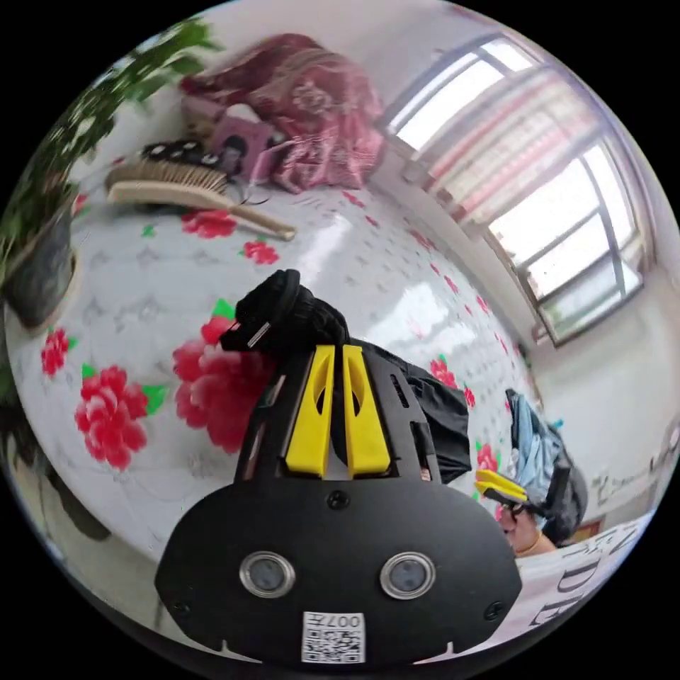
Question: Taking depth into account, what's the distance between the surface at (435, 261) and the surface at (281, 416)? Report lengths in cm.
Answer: Estimated: 132 cm.

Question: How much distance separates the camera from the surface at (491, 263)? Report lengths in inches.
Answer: Close to 55 in.

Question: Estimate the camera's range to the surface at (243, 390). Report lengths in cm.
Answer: It's 26 cm away.

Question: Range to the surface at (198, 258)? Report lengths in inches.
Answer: 12 in from the camera.

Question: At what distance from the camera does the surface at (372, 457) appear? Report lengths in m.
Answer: Close to 0.06 m.

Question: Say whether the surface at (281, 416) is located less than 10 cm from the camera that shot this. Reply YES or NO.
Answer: YES

